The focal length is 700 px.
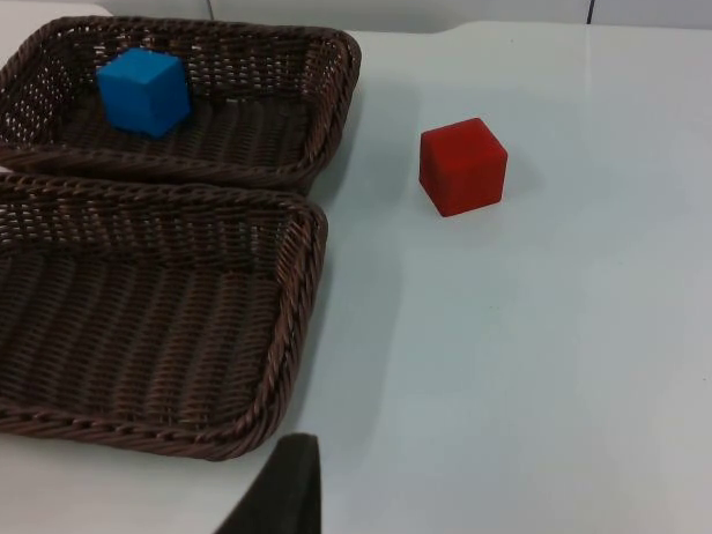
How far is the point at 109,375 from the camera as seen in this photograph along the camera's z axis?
444mm

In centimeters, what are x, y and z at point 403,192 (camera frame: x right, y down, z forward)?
(3.8, -6.0, 56.5)

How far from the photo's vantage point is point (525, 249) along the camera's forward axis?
517 millimetres

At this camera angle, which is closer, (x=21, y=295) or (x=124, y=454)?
(x=124, y=454)

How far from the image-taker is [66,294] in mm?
493

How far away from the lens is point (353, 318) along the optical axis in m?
0.482

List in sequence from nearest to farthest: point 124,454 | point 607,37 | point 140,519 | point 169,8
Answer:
point 140,519 < point 124,454 < point 607,37 < point 169,8

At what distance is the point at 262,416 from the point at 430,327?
14.8 centimetres

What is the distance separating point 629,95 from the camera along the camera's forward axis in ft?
2.079

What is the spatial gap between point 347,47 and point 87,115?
0.782ft

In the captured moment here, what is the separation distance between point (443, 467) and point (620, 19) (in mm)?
515

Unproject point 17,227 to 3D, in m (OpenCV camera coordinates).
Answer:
(-0.245, -0.029, 0.514)

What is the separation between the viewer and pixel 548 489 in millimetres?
393

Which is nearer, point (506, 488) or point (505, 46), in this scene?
point (506, 488)

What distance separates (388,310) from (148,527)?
20.4cm

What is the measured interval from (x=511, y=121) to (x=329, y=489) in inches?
14.40

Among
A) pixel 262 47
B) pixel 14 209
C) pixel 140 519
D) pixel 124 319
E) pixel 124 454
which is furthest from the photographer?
pixel 262 47

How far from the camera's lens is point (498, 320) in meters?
0.474

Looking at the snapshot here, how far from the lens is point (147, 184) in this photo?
498 millimetres

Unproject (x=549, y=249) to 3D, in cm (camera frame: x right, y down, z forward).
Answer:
(14.1, -1.3, 51.5)

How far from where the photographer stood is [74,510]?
0.399m

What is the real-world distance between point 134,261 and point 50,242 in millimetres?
65
